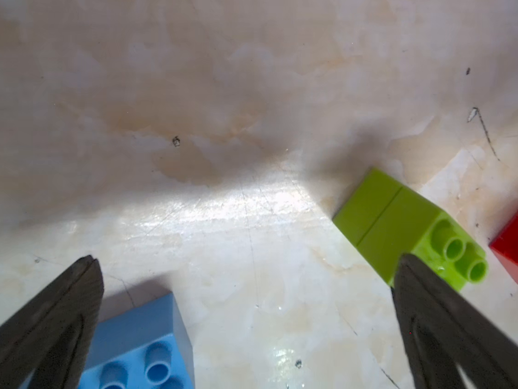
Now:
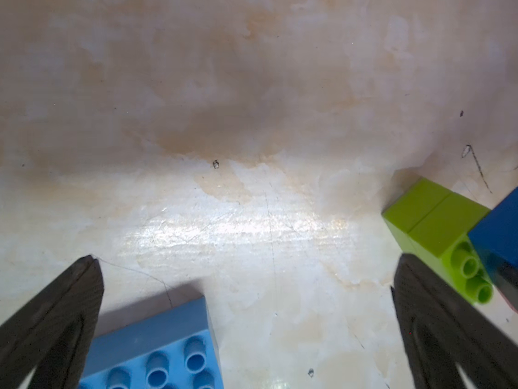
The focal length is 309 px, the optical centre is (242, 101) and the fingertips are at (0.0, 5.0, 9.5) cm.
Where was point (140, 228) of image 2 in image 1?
[89, 220]
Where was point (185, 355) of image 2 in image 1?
[145, 364]
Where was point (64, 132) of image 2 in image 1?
out of view
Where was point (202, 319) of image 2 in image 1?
[168, 319]
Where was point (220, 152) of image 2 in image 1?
[181, 127]
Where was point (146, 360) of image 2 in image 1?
[100, 373]
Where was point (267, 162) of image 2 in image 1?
[238, 136]
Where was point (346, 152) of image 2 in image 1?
[333, 121]
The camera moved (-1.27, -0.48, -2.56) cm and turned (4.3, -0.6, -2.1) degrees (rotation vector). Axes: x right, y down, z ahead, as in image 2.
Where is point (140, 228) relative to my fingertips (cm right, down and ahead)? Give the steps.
Same point in image 1: (89, 220)
Lens distortion: small
With the camera's turn undone = (89, 220) rotated by (-4.3, 0.6, 2.1) degrees = (83, 241)
Parallax in x = 83 − 140 = -57 px
Pixels from centre = 83 − 242 = -159 px
Depth = (focal length × move right − pixels from centre × move ahead) ÷ parallax = (309 × (-1.27) − (-159) × (-2.56)) ÷ (-57) = (-392.43 − 407.04) ÷ (-57) = -799.47 ÷ (-57) = 14.0 cm
Right of the camera ≈ -4.6 cm
Down from the camera ≈ 5.4 cm
Offset = (right, down, depth) − fingertips = (-4.6, 5.4, 14.0) − (0.0, 5.0, 9.5) = (-4.6, 0.4, 4.5) cm
Is that point where the fingertips would close? no
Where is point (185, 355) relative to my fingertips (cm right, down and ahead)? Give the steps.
Same point in image 1: (145, 364)
Lens distortion: small
With the camera's turn undone = (145, 364) rotated by (-4.3, 0.6, 2.1) degrees = (131, 402)
Parallax in x = 131 − 185 = -54 px
Pixels from centre = 131 − 242 = -111 px
Depth = (focal length × move right − pixels from centre × move ahead) ÷ parallax = (309 × (-1.27) − (-111) × (-2.56)) ÷ (-54) = (-392.43 − 284.16) ÷ (-54) = -676.59 ÷ (-54) = 12.5 cm
Right of the camera ≈ -2.3 cm
Down from the camera ≈ 9.6 cm
Offset = (right, down, depth) − fingertips = (-2.3, 9.6, 12.5) − (0.0, 5.0, 9.5) = (-2.3, 4.6, 3.0) cm
Is that point where the fingertips would close? no
